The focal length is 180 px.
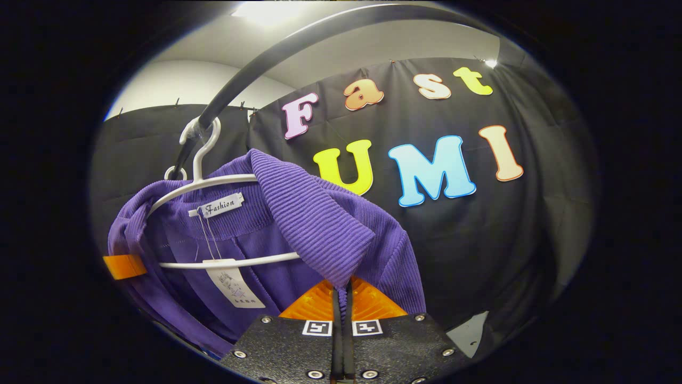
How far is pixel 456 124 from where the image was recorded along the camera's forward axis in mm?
613

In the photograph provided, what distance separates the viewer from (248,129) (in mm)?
1100

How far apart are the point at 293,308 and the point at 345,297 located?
0.037 m

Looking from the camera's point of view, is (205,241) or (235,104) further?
(235,104)

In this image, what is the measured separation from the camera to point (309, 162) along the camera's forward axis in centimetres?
95.7

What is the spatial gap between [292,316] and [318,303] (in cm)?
2.2

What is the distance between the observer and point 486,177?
0.560 meters

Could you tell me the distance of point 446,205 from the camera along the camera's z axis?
0.647 metres

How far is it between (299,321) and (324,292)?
4.6 cm

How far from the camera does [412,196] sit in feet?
2.354

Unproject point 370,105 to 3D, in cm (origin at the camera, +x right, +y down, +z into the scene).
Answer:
(15.8, -56.0, 80.5)

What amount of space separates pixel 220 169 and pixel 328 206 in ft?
0.418

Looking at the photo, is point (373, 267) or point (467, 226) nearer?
point (373, 267)

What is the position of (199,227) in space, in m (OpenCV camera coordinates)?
(-0.163, 0.040, 0.142)

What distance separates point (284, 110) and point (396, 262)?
123.5cm

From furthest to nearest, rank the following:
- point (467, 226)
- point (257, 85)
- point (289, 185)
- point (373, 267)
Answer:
point (257, 85)
point (467, 226)
point (373, 267)
point (289, 185)

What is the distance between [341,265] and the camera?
11.0 cm

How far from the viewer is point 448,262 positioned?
62.0 cm

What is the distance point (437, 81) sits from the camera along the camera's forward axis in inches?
24.68

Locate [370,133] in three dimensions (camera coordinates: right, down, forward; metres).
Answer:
(0.146, -0.367, 0.812)

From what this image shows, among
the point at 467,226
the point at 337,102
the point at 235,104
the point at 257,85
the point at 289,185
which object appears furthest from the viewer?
the point at 257,85

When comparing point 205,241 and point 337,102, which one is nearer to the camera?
point 205,241

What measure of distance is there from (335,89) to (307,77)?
2028mm
